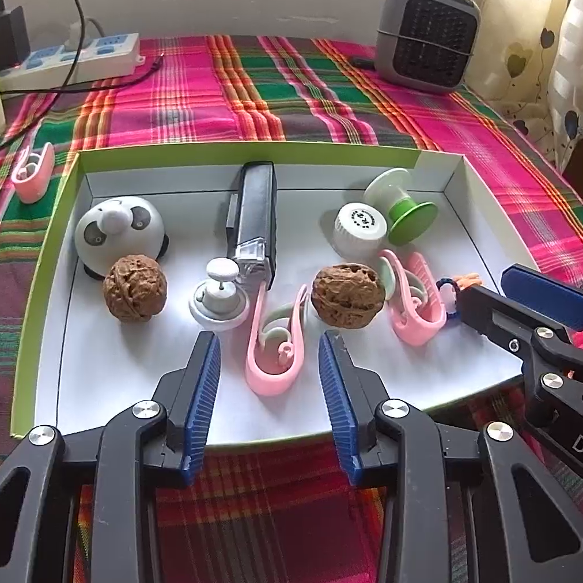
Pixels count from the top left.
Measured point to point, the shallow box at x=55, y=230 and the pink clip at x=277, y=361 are 11cm apart.
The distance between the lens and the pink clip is 14cm.
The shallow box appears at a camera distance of 14cm.
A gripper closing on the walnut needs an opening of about 3cm.
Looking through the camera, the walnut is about 14cm away.
